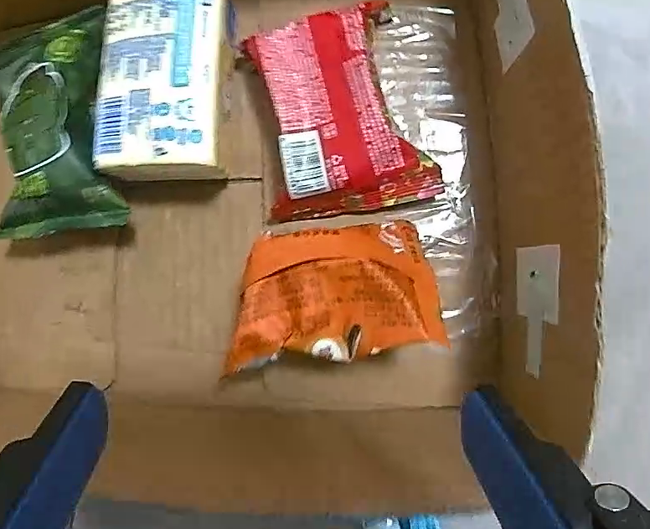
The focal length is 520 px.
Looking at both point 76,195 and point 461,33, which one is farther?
point 461,33

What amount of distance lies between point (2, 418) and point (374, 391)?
0.622ft

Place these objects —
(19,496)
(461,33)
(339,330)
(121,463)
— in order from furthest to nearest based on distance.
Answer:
1. (461,33)
2. (339,330)
3. (121,463)
4. (19,496)

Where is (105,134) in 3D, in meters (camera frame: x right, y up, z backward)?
(-0.105, 0.063, -0.229)

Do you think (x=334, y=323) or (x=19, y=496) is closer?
(x=19, y=496)

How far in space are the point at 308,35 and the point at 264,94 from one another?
0.045 meters

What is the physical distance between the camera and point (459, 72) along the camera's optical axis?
259 mm

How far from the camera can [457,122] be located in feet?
0.847

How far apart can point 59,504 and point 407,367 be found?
0.198 metres

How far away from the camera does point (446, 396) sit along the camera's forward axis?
253mm

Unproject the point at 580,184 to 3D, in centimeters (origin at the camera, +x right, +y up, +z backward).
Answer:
(8.9, 2.7, -16.2)

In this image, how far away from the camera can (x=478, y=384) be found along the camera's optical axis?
25.1 centimetres

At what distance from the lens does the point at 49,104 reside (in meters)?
0.227

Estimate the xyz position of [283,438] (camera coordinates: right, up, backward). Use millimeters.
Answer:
(-17, -76, -217)

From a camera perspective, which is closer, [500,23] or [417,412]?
[500,23]

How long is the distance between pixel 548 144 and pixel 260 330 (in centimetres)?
13.8

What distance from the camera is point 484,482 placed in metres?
0.096

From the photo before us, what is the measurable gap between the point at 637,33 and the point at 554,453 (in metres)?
0.302

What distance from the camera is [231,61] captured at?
25.8cm

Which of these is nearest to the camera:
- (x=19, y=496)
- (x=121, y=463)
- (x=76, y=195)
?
(x=19, y=496)

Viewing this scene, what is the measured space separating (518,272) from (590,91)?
94 millimetres

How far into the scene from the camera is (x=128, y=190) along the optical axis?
0.270 meters

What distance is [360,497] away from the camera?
160mm
